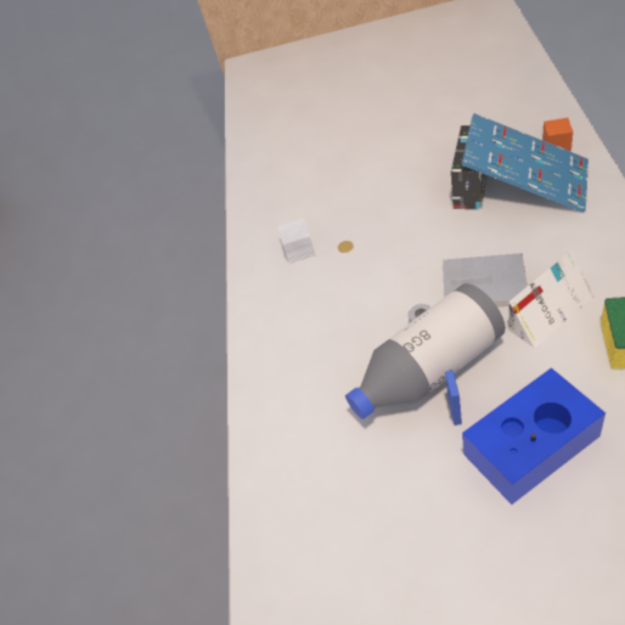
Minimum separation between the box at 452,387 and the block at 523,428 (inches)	1.0 inches
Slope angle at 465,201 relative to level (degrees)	90°
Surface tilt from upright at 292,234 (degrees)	89°
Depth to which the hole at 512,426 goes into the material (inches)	0.3 inches
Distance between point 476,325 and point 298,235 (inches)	10.6 inches
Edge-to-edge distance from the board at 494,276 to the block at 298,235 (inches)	6.4 inches
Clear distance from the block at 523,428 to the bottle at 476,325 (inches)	2.4 inches
